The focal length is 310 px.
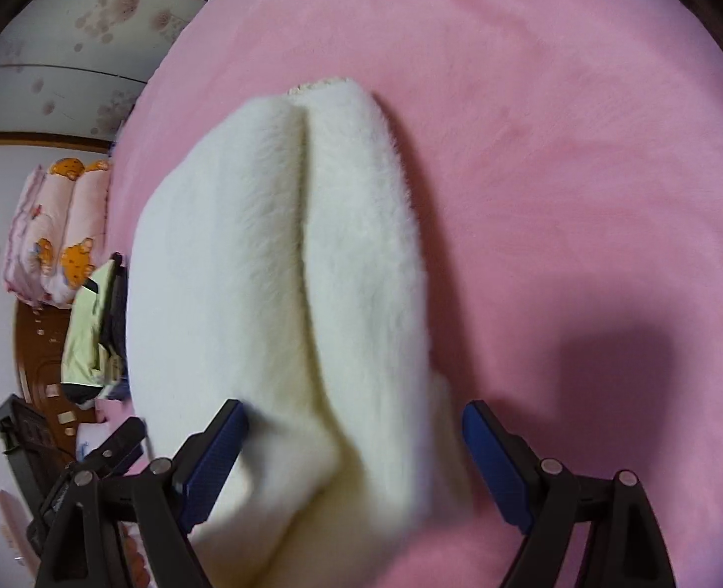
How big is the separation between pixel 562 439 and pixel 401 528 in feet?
0.257

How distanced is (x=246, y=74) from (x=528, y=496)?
0.408 m

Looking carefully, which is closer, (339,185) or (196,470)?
(196,470)

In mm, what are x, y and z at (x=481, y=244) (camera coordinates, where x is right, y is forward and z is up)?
(52, 123, 22)

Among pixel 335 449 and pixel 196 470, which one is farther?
pixel 335 449

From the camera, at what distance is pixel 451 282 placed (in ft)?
0.431

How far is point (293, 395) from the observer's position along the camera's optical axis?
4.74 inches

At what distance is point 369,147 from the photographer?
0.133m

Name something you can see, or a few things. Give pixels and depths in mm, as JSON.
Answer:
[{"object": "white fleece garment", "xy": [274, 285], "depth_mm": 133}]

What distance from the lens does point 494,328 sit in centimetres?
11.9

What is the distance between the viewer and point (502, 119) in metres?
0.114

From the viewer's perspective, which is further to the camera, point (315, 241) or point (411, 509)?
point (315, 241)

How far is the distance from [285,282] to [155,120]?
0.760m

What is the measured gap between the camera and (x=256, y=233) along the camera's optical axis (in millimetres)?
136

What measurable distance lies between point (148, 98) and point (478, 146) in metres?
1.185

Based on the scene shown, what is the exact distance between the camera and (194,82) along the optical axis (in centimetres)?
38.5

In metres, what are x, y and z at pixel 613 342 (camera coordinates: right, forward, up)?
(0.100, 0.089, -0.017)

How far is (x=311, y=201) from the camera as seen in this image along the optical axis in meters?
0.143
